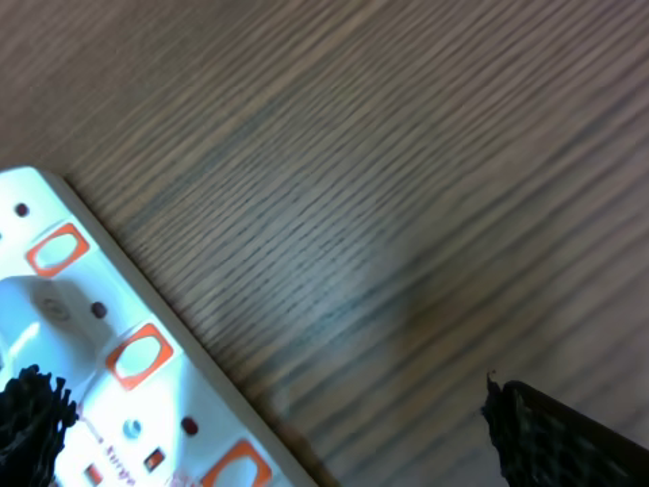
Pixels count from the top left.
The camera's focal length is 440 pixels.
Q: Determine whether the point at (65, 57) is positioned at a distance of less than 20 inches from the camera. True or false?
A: true
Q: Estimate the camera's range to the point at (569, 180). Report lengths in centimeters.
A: 16.8 centimeters
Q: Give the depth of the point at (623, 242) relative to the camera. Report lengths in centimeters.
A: 16.3 centimeters
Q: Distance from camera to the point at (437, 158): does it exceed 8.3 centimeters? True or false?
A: true
